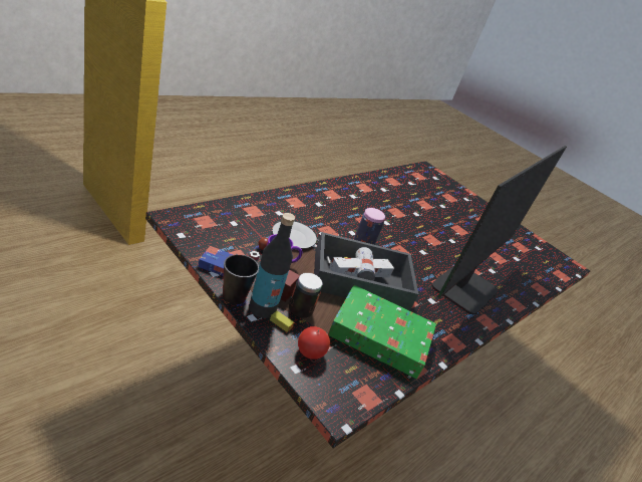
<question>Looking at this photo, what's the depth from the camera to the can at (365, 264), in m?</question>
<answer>Roughly 1.50 m</answer>
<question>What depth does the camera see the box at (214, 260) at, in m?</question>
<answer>Roughly 1.41 m</answer>
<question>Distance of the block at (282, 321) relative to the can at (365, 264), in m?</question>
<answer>Roughly 0.33 m</answer>
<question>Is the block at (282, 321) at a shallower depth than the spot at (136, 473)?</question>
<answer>Yes</answer>
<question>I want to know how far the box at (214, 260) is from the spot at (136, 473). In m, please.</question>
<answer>Roughly 0.79 m</answer>
